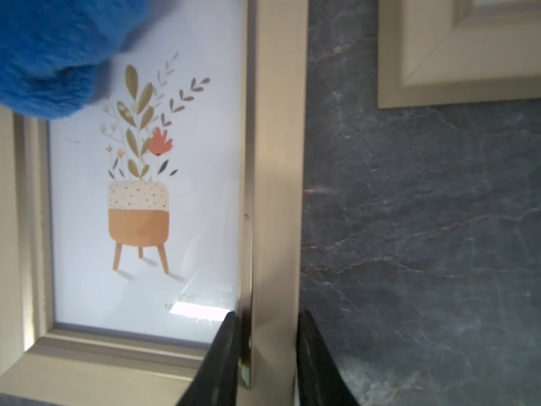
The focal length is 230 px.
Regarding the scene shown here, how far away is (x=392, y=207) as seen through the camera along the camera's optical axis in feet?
0.309

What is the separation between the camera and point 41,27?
0.066 m

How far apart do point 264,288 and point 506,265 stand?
0.093m

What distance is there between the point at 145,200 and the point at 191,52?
6.4 cm

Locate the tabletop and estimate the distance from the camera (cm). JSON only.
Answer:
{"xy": [448, 228], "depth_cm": 9.2}

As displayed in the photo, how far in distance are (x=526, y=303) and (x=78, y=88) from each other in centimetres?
19.0

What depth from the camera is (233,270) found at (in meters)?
0.103

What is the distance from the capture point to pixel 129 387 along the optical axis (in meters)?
0.101

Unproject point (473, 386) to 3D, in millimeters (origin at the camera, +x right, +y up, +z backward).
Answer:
(82, -69, -95)

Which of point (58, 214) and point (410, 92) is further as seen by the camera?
point (58, 214)

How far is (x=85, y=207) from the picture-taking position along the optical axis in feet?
0.352

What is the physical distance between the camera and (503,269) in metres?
0.091

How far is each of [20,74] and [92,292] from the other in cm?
9.0

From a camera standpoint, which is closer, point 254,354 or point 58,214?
point 254,354

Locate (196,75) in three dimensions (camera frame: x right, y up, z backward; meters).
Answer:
(-0.032, 0.051, -0.096)

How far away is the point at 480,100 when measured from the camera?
86 millimetres

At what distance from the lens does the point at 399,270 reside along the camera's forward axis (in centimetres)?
9.6
